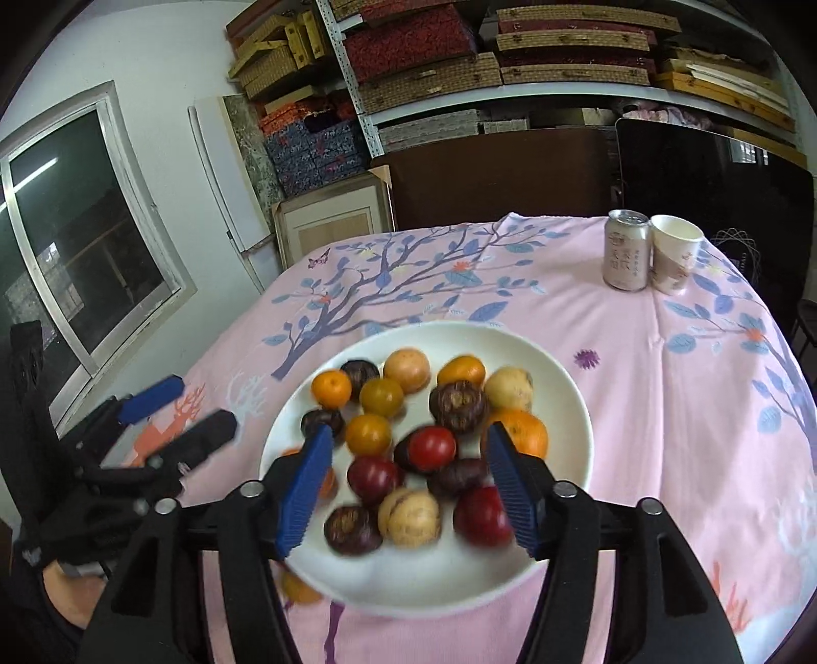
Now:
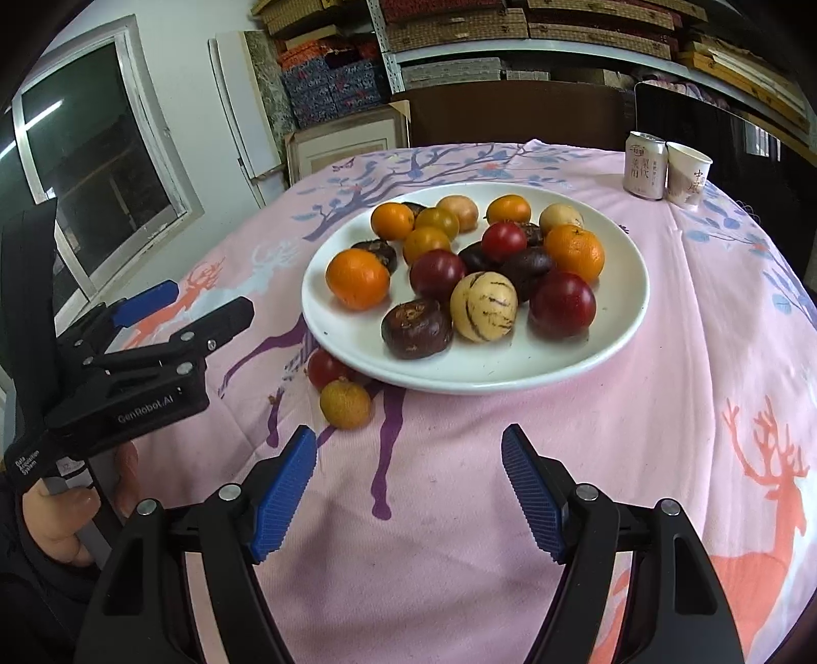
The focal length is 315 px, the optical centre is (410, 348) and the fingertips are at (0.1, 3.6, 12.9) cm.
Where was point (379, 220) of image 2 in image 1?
[319, 395]
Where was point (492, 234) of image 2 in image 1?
[420, 445]
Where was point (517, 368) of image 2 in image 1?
[440, 576]
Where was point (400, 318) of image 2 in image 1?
[336, 527]
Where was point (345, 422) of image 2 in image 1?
[299, 603]
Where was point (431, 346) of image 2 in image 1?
[365, 549]
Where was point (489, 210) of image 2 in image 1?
[440, 374]
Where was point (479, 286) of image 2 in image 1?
[398, 516]
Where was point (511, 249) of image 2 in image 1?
[438, 462]
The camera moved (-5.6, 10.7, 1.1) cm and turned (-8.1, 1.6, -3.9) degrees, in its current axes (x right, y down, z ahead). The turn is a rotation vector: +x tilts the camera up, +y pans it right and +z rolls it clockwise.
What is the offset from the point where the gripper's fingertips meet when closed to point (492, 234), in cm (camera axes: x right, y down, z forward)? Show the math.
Match in image 1: (420, 445)
Lens distortion: too large to triangulate
Depth by eye ≈ 18.9 cm
Right of the camera ≈ 5.3 cm
Down from the camera ≈ -7.4 cm
Offset = (right, down, depth) - fingertips = (5.3, -7.4, 18.9) - (0.1, 3.6, 12.9) = (5.2, -11.0, 6.0) cm
Between the fingers? no
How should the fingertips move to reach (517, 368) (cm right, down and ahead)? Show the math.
Match in image 1: (440, 576)
Lens distortion: too large to triangulate
Depth by eye ≈ 16.8 cm
Right of the camera ≈ 5.9 cm
Down from the camera ≈ 1.1 cm
Offset = (right, down, depth) - fingertips = (5.9, 1.1, 16.8) - (0.1, 3.6, 12.9) = (5.8, -2.5, 3.9) cm
Between the fingers? no
